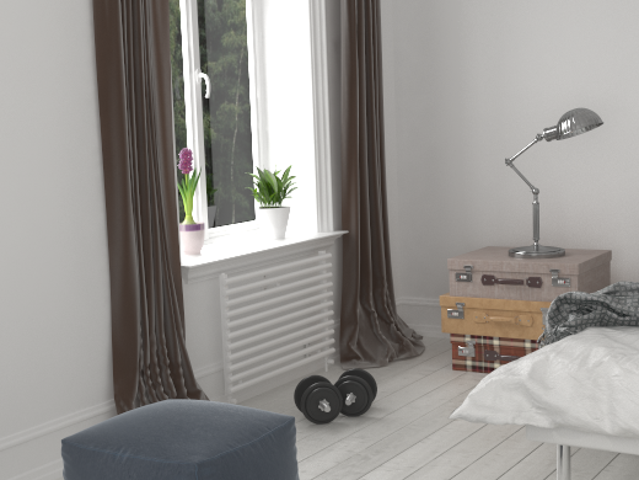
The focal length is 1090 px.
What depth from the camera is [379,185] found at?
5761mm

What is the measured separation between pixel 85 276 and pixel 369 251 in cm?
197

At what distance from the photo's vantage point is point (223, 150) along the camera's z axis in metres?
5.38

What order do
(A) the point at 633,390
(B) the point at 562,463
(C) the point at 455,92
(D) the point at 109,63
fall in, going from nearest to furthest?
(A) the point at 633,390 → (B) the point at 562,463 → (D) the point at 109,63 → (C) the point at 455,92

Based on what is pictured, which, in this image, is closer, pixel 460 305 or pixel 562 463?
pixel 562 463

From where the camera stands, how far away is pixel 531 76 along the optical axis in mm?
5736

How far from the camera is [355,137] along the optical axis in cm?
555

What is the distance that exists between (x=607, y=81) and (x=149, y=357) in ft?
9.08

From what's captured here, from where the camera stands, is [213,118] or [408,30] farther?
[408,30]

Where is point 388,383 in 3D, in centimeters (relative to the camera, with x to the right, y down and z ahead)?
(33, 68, 516)

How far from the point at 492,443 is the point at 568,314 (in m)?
0.66

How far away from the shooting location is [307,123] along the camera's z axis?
550cm

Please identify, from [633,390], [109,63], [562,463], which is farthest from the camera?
[109,63]

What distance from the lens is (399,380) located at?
520cm

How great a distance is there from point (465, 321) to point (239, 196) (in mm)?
1287

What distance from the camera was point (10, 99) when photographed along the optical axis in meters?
3.72

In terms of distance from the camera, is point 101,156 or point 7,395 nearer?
point 7,395

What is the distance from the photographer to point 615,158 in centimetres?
556

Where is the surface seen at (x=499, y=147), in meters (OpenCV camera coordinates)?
(0.96, -0.50, 5.87)

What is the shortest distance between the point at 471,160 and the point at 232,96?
4.57 feet

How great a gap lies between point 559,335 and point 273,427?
1.09 m

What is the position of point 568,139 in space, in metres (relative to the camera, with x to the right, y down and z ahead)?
(1.28, -0.52, 5.67)

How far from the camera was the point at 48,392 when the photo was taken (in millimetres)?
3907
